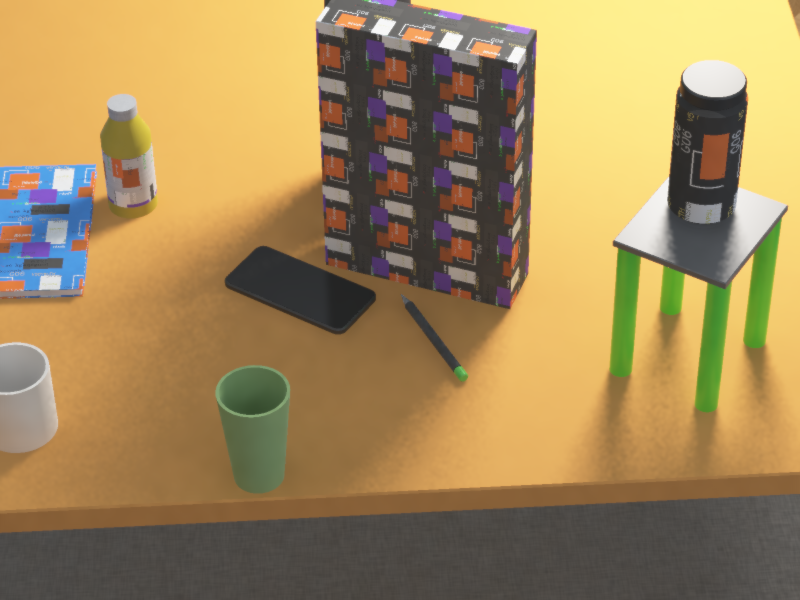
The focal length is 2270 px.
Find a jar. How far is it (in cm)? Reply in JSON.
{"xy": [707, 142], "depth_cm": 205.5}
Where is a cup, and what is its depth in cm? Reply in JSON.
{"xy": [255, 425], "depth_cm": 203.6}
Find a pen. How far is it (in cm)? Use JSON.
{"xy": [435, 339], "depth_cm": 224.9}
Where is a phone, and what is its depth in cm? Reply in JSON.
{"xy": [300, 289], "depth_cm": 230.8}
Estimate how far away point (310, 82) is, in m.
2.586
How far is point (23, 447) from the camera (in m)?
2.147
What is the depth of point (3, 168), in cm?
245.7
